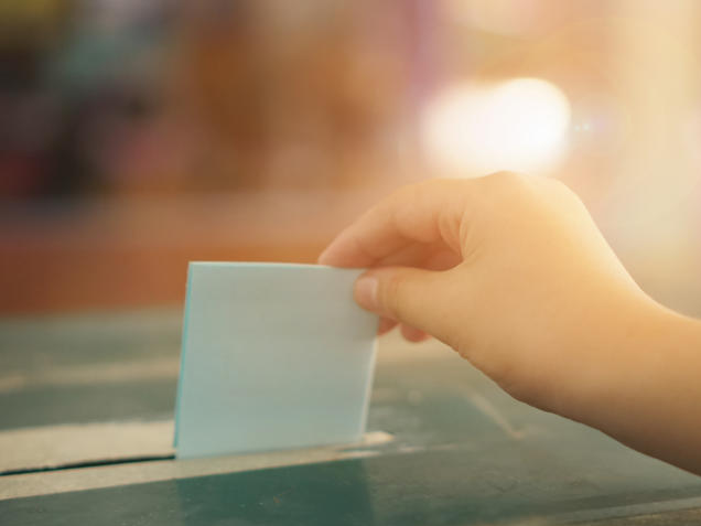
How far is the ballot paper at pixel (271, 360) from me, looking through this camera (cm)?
50.3 cm
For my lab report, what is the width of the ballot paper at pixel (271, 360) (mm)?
82 mm
